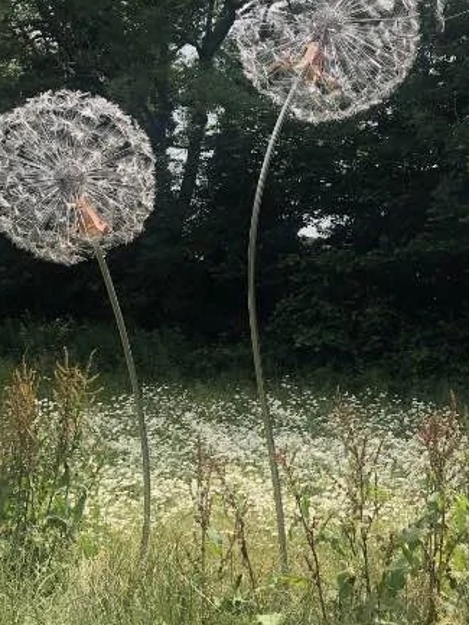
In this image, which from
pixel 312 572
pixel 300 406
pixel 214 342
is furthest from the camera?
pixel 214 342

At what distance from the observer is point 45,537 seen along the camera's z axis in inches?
195

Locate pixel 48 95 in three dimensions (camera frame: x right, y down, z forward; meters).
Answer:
(-1.17, -1.37, 6.25)

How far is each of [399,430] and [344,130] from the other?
24.0 feet

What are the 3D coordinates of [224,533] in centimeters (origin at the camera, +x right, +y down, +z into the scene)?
(-5, 123, 537)

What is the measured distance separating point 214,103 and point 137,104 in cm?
179

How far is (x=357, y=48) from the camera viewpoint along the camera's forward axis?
5361 millimetres

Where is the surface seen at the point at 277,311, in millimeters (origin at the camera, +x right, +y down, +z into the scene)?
(803, -21, 17374)

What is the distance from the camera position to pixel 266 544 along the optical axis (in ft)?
18.4

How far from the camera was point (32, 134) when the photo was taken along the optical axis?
607 centimetres

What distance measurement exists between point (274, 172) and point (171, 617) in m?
14.8

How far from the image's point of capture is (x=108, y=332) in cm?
1795

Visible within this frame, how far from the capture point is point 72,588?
452cm

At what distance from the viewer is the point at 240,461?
8.90 metres

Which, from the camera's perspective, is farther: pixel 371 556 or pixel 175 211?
pixel 175 211

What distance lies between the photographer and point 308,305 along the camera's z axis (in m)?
17.2

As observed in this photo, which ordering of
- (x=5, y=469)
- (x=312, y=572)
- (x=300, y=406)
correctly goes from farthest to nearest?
(x=300, y=406), (x=5, y=469), (x=312, y=572)

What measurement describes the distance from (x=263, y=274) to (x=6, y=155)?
1236 centimetres

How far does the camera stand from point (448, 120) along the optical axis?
1536 centimetres

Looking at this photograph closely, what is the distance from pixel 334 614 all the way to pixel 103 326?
15.0 metres

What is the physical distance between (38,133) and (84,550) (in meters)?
2.60

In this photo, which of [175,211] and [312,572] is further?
[175,211]
